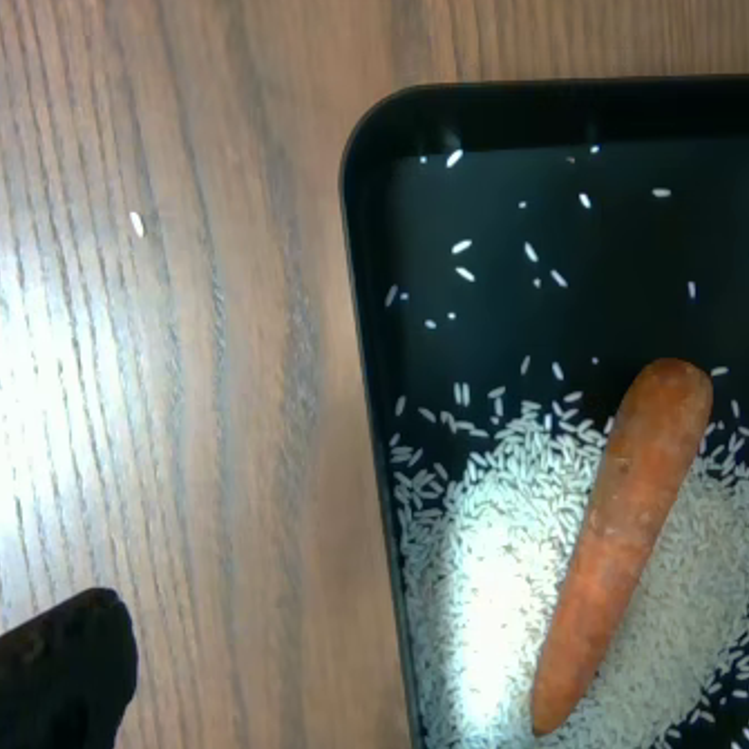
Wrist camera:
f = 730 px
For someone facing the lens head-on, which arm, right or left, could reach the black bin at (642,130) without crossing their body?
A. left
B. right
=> A
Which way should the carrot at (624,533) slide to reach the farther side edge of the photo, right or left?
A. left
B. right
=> A
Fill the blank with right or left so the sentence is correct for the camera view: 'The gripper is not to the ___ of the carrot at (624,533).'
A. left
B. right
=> B
